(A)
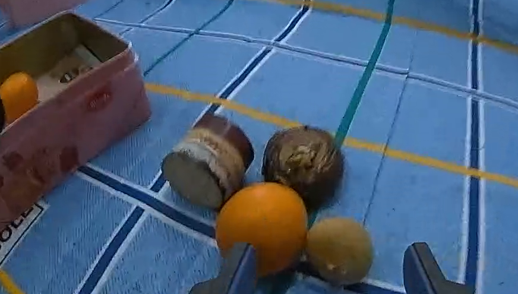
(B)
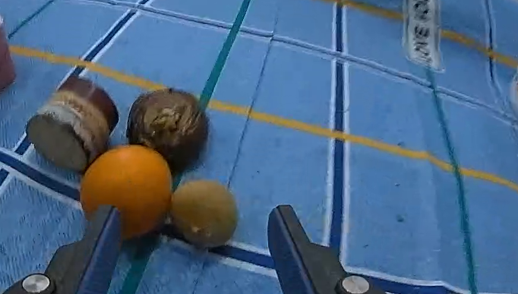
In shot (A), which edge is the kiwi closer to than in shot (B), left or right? Right.
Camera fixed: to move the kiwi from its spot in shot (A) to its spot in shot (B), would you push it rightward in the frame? No.
